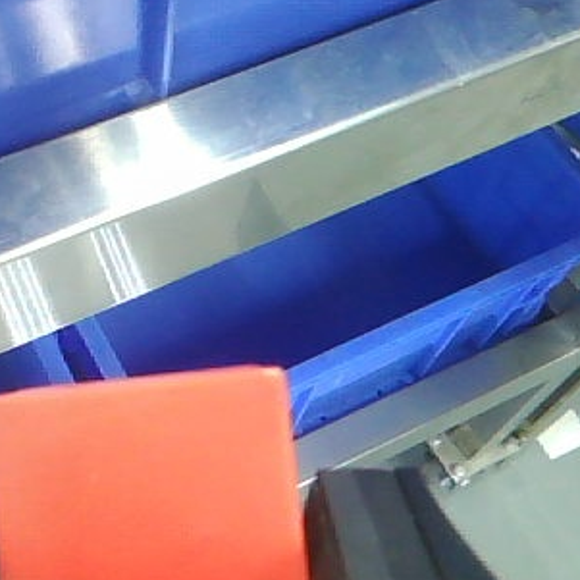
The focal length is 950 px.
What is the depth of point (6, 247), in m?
0.300
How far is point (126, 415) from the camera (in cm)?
11.1
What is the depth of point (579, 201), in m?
0.759
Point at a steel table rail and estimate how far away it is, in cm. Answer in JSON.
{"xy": [143, 195], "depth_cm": 31.1}
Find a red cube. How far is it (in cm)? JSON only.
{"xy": [143, 534], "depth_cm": 10.8}
